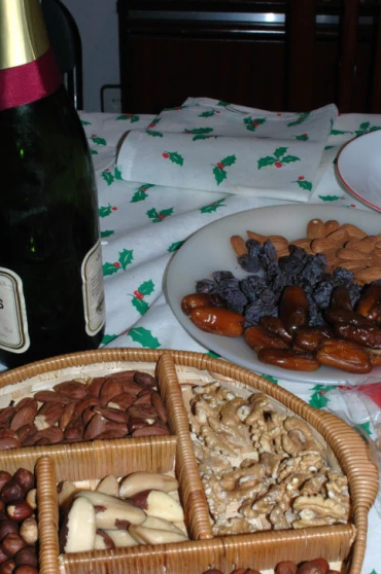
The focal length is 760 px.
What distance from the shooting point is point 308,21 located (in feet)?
4.39

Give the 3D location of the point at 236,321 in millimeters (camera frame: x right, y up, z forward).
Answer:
(43, -32, 710)

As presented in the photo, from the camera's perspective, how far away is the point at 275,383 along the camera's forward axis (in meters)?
0.68

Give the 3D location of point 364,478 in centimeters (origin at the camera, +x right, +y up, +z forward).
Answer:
(12, -13, 53)

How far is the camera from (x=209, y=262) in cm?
82

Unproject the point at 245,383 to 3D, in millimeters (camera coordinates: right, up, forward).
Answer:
(45, -79, 622)

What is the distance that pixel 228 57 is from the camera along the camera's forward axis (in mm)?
1926

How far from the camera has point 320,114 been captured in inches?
42.8

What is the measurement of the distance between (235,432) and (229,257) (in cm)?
28

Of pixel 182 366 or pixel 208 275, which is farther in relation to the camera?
pixel 208 275

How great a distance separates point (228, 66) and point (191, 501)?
159 cm

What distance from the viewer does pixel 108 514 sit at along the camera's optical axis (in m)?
0.53

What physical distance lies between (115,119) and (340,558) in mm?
772

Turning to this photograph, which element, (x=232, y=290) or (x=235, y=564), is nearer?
(x=235, y=564)

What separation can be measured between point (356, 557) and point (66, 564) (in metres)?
0.19

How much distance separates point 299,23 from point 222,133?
393 mm

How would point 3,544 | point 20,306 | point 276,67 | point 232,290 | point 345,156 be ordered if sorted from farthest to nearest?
point 276,67 > point 345,156 > point 232,290 > point 20,306 > point 3,544

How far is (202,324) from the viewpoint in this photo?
71 cm

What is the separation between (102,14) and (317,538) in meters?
2.10

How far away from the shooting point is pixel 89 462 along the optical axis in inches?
22.3

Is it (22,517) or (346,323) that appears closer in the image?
(22,517)

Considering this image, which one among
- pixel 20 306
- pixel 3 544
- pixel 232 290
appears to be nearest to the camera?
pixel 3 544

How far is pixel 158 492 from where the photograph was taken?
559mm
